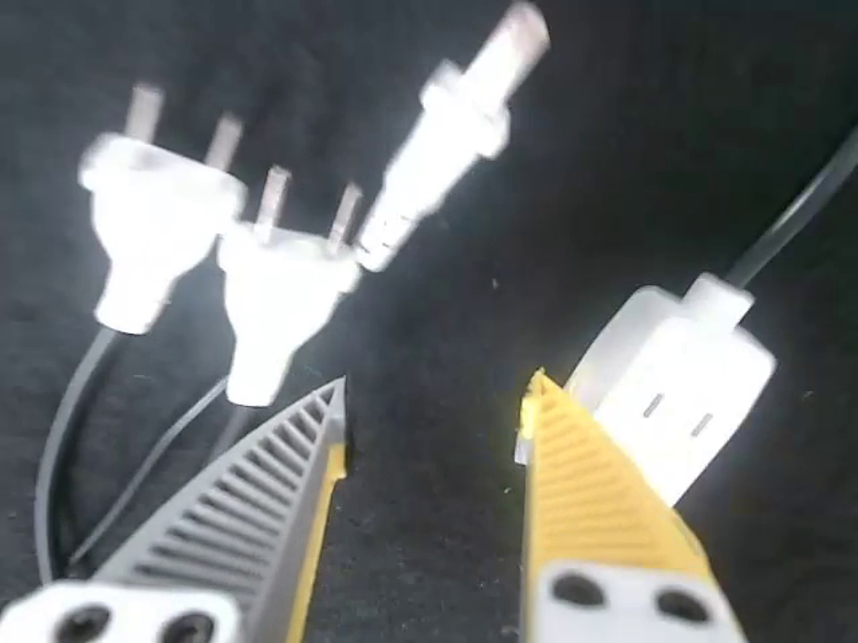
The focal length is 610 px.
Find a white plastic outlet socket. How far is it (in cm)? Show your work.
Location: (677, 382)
Edge pixels: (612, 317), (739, 423)
Apparent size = sqrt((739 - 612)^2 + (423 - 317)^2) = 165 px
Physical size ≈ 3.7 cm
Depth = focal length * physical size / apparent size = 610 * 3.7 / 165 = 13.7 cm
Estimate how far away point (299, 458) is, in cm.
10.2
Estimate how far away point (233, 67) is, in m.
0.109
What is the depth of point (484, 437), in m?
0.144
